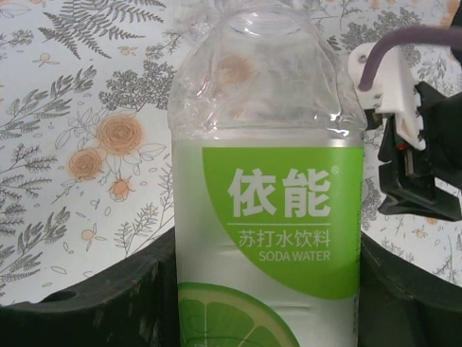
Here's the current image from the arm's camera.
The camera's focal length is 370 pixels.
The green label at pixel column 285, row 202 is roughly 1.5 inches across.
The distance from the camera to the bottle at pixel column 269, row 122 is 3.7 inches.
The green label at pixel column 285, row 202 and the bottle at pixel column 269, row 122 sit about 0.8 inches from each other.
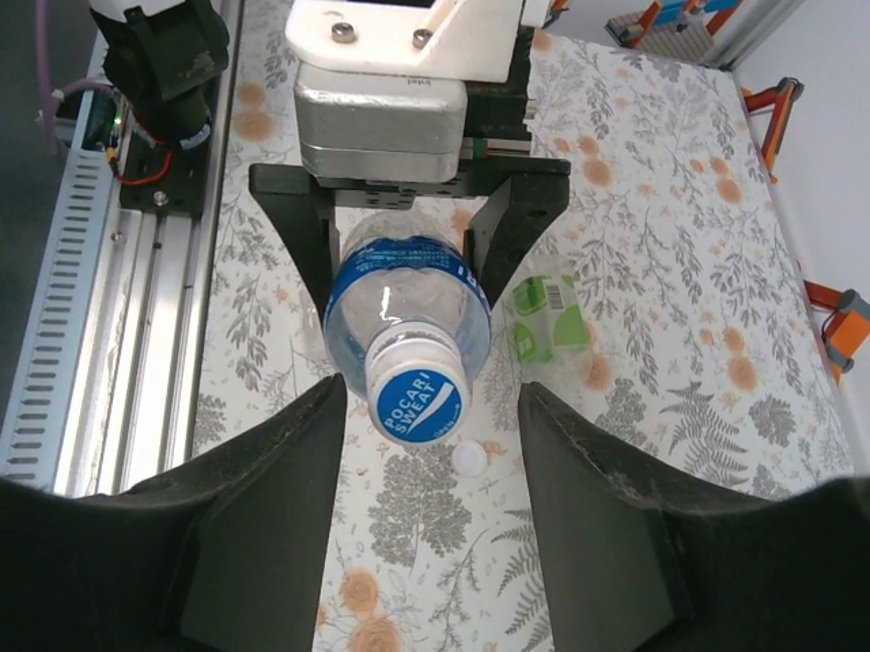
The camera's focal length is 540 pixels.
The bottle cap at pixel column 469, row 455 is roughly 1.3 inches across.
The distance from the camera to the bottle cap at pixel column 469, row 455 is 18.9 inches.
